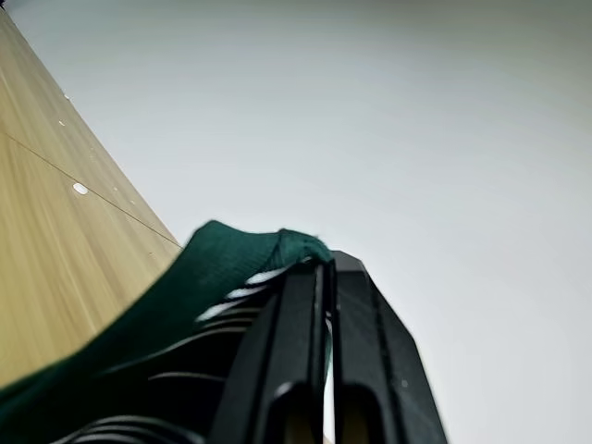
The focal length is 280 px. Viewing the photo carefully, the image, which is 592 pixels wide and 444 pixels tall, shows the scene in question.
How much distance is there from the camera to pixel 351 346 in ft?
0.199

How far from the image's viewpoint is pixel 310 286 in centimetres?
7.3

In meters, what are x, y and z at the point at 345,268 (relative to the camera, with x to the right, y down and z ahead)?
(0.012, 0.008, 0.077)

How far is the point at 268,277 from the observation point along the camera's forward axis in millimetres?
82

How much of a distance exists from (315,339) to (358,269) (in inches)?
0.92

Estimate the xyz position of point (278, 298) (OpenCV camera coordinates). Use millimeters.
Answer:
(-6, 15, 70)

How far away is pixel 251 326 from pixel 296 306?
1.2cm

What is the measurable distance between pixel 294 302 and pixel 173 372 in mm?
75

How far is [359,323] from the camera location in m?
0.064

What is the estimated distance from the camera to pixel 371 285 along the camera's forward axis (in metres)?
0.073

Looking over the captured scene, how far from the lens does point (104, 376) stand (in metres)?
0.139

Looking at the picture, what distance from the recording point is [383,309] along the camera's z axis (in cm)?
6.7

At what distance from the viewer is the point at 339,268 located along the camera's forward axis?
77 mm

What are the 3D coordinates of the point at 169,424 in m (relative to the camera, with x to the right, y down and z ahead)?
(-0.053, 0.074, 0.112)

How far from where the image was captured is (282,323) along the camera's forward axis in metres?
0.064
